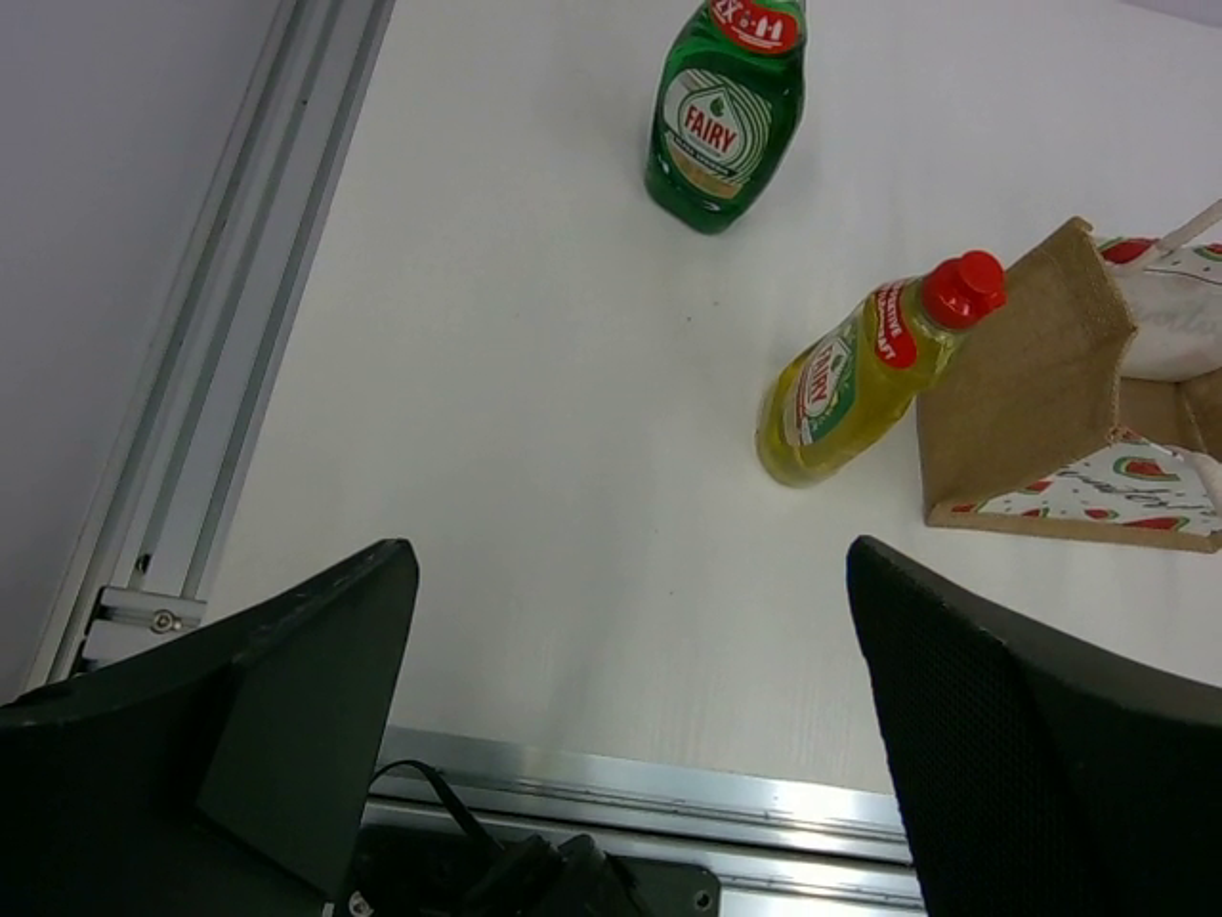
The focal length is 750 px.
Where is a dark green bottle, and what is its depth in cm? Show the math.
Location: (724, 115)
Edge pixels: (655, 100), (797, 124)
Size in the image = sqrt((797 - 655)^2 + (124 - 100)^2) = 144 px
Real size ≈ 9.3 cm
Distance from the camera = focal length * real size / size in the image = 750 * 9.3 / 144 = 48.4 cm
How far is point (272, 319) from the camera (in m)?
0.480
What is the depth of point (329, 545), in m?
0.434
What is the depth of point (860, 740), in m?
0.447
